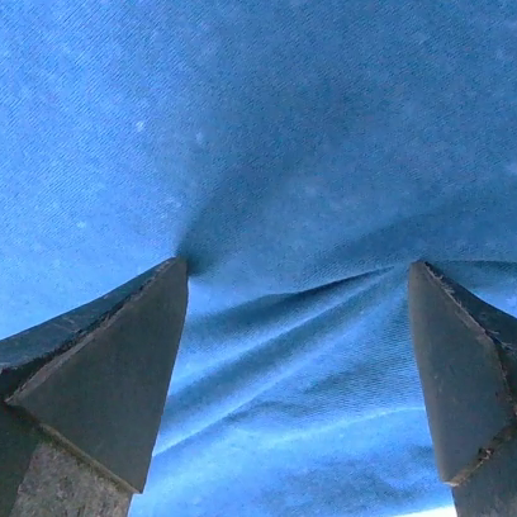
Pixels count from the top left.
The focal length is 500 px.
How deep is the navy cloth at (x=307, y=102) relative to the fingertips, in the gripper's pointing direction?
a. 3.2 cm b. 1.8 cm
b.
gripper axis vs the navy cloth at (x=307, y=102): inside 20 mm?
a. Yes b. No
b.
